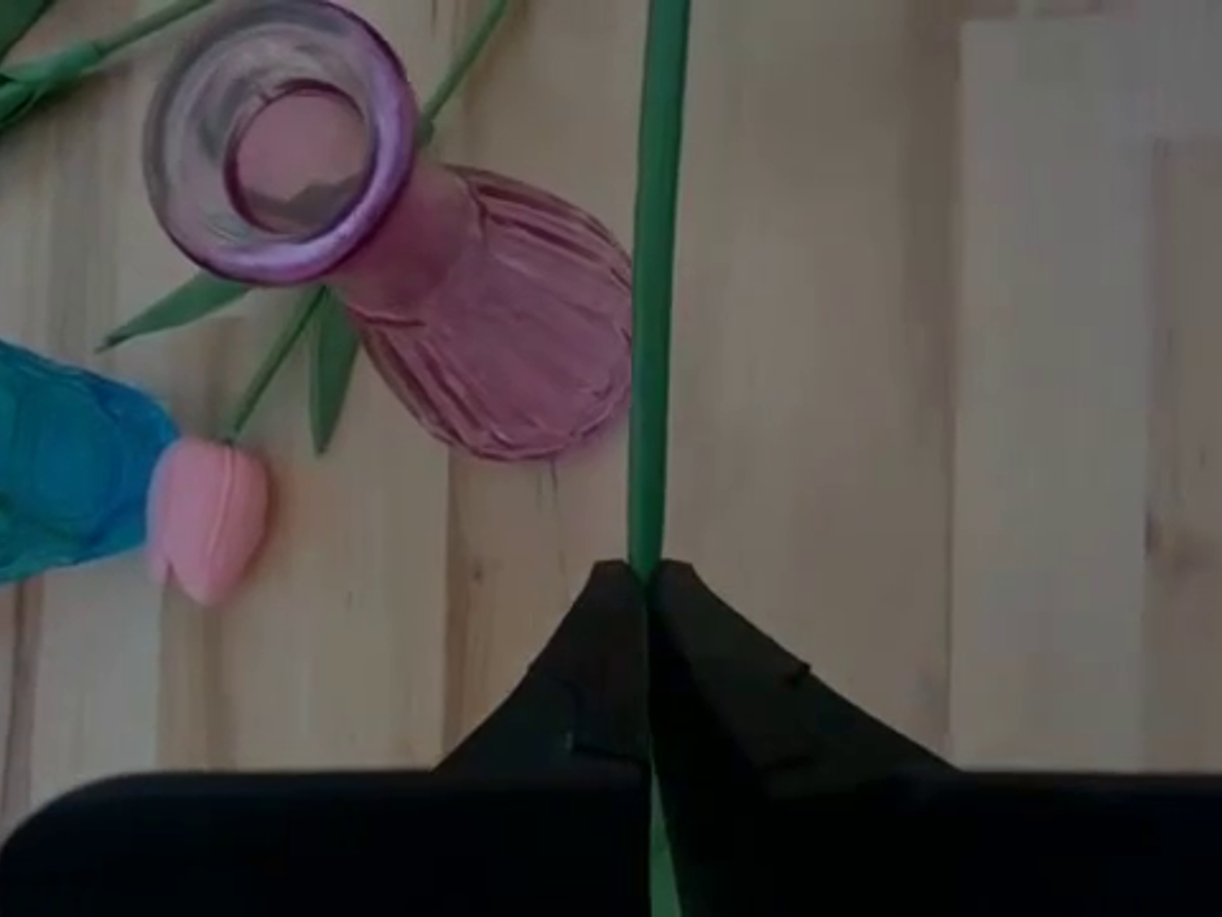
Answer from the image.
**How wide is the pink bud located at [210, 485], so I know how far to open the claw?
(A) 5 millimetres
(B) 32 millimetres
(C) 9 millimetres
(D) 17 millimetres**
(B) 32 millimetres

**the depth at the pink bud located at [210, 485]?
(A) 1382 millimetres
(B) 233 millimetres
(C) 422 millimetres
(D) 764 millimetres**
(B) 233 millimetres

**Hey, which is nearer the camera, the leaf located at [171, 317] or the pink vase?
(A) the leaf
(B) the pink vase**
(B) the pink vase

